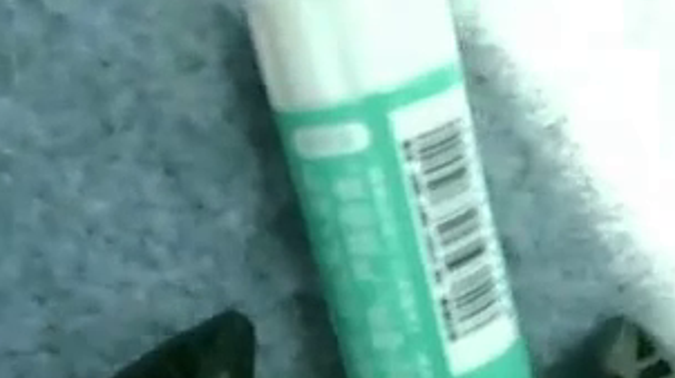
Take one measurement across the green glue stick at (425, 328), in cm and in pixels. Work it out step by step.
True size ≈ 1.9 cm
Opposite edges: (340, 351), (515, 306)
Size in pixels = √((515 − 340)² + (351 − 306)²) = 181 px
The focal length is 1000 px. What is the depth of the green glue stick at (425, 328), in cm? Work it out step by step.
Distance from the camera = focal length × true size / size in pixels = 1000 × 1.9 / 181 = 10.5 cm
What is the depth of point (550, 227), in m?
0.118
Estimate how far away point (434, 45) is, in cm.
9.9
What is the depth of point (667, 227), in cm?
11.8
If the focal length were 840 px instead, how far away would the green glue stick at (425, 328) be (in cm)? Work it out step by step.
Distance from the camera = focal length × true size / size in pixels = 840 × 1.9 / 181 = 8.8 cm
